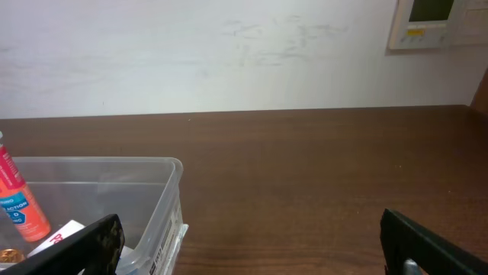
Input: What's the forward offset of the orange bottle at (19, 205) from the fingertips along the tool axis?
A. 87 millimeters
B. 245 millimeters
C. 52 millimeters
D. 146 millimeters
Output: D
Input: L/R offset to the orange bottle at (19, 205) from the tips?
A. right 252 millimeters
B. left 252 millimeters
Output: B
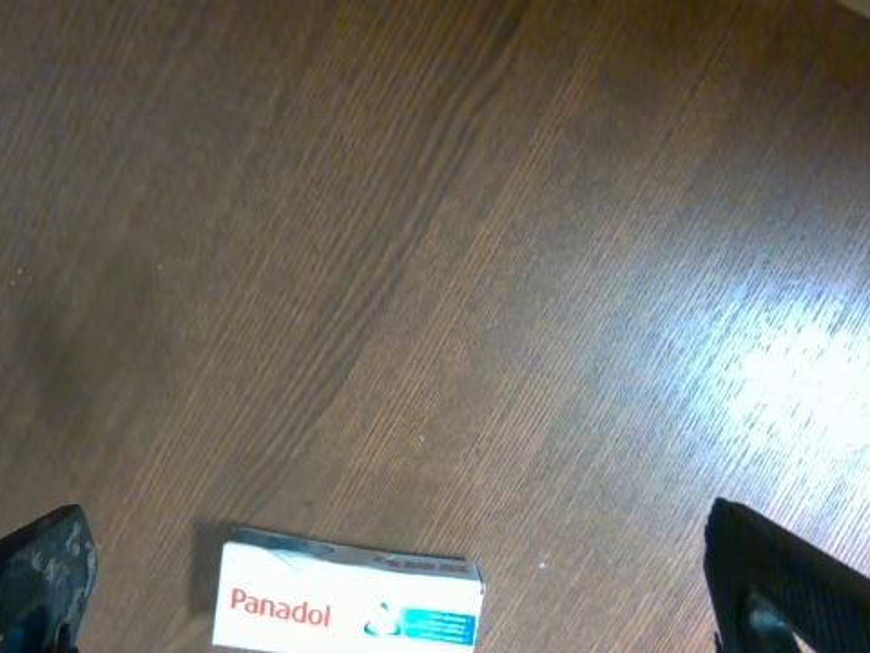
Input: What's the forward offset of the white box at (316, 597) from the fingertips along the tool axis?
A. 25 millimeters
B. 120 millimeters
C. 55 millimeters
Output: B
Input: L/R offset to the white box at (316, 597) from the tips?
A. left 29 millimeters
B. right 29 millimeters
Output: A
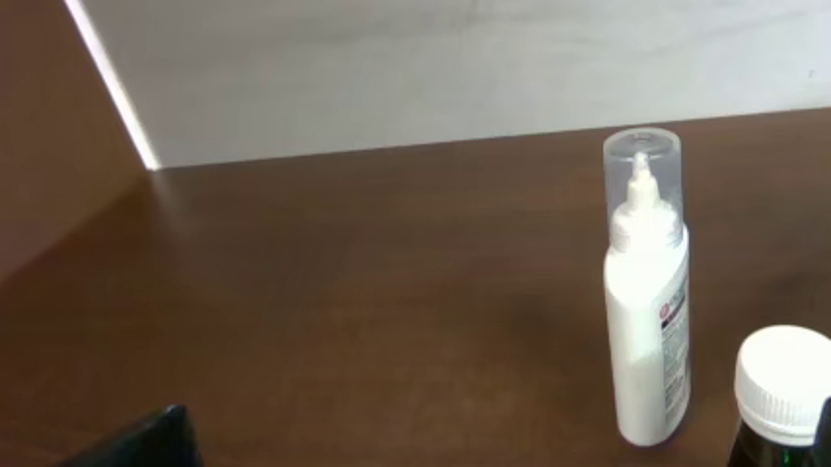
Input: What's the forward offset of the white bottle at (647, 257) from the fingertips along the tool axis?
A. 142 millimeters
B. 580 millimeters
C. 287 millimeters
Output: A
Input: L/R offset to the white bottle at (647, 257) from the tips?
A. left 53 millimeters
B. right 53 millimeters
Output: B
